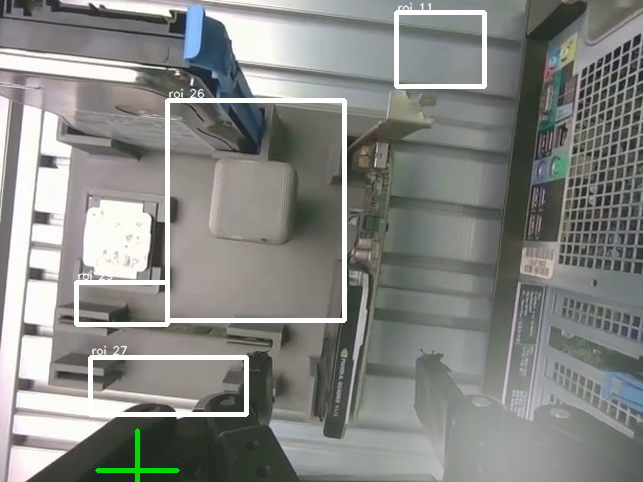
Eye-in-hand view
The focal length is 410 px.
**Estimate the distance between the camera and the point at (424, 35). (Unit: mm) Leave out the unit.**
286

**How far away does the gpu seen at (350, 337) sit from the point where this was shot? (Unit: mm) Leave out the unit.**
209

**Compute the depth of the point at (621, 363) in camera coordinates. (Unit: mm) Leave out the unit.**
184

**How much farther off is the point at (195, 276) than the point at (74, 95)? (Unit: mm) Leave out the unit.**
122

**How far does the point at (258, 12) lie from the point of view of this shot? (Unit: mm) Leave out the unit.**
287

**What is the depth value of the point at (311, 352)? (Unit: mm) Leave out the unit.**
285

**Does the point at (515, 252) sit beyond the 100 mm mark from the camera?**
yes

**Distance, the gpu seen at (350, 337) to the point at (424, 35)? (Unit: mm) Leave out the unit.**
216

